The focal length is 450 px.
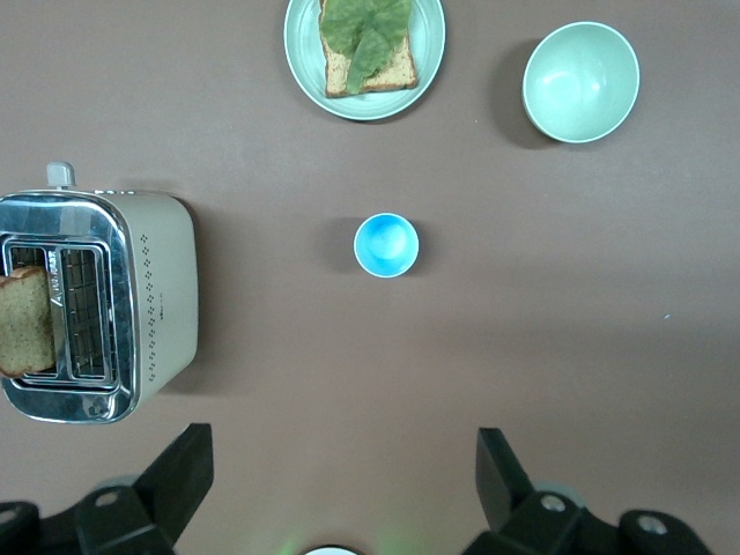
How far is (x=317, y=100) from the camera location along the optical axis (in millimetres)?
567

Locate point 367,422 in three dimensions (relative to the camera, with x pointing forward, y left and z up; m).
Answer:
(0.667, 0.010, -0.209)

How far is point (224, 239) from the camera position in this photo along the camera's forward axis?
0.62m

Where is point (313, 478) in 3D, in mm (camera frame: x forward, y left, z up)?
(687, 92, -301)

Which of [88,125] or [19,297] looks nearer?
[19,297]

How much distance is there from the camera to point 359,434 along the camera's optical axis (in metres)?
0.67

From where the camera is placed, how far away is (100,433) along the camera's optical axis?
0.68 m

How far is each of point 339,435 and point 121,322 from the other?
0.35 meters

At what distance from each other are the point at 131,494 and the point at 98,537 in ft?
0.07

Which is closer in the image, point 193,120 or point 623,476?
point 193,120

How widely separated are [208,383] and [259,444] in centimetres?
12.1

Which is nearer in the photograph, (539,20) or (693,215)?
(539,20)

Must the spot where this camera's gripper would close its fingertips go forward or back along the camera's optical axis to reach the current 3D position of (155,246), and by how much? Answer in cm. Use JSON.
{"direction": "forward", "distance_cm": 33.8}

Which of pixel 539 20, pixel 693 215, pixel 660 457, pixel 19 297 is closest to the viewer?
pixel 19 297

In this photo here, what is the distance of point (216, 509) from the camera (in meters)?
0.70

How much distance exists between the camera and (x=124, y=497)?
0.11 metres

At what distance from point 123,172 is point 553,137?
1.851ft

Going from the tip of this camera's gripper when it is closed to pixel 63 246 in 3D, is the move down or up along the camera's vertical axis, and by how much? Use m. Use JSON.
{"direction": "up", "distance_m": 0.098}

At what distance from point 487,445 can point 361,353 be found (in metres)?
0.52

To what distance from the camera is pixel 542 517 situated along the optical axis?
0.10m

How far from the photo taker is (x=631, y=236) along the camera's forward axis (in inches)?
23.80

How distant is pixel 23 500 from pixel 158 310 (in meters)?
0.48

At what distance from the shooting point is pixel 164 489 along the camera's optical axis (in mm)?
118

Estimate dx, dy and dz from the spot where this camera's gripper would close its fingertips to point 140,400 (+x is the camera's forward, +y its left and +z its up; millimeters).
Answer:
(332, 250, -69)

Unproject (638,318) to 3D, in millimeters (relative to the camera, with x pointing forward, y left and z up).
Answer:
(624, -372, -51)

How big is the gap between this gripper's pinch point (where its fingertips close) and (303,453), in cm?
56.0

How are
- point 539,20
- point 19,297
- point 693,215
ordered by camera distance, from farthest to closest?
point 693,215
point 539,20
point 19,297
